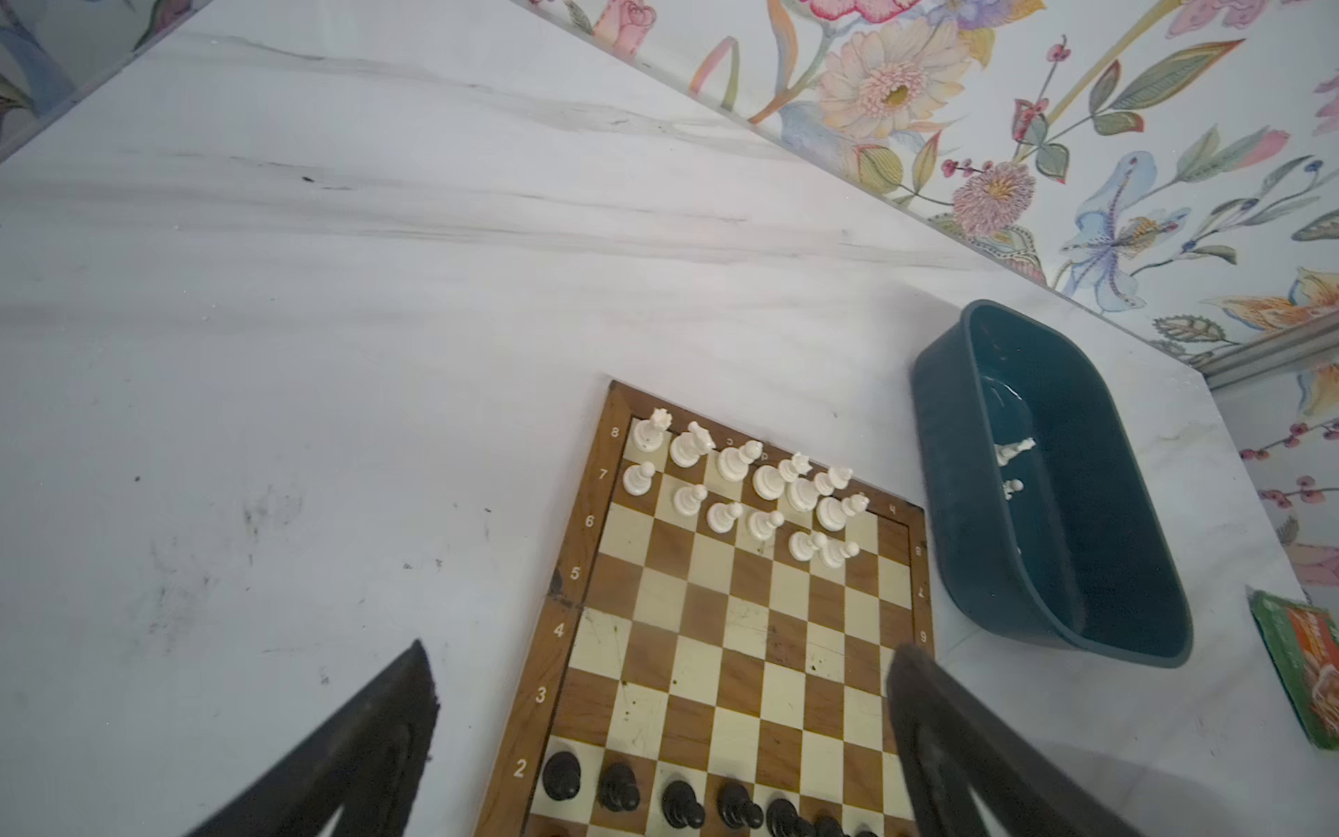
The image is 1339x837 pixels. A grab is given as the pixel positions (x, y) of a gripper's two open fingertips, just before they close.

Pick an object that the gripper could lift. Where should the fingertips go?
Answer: [[696, 543], [741, 495]]

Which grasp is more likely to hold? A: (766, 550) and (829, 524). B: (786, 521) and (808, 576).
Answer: B

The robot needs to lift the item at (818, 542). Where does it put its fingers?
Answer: [[786, 527], [819, 567]]

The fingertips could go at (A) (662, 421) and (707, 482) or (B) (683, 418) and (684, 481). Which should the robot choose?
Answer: B

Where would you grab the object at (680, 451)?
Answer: [[682, 425], [689, 474]]

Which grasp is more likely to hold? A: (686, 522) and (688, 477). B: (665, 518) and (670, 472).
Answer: A

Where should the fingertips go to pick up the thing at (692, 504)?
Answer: [[674, 479], [696, 524]]

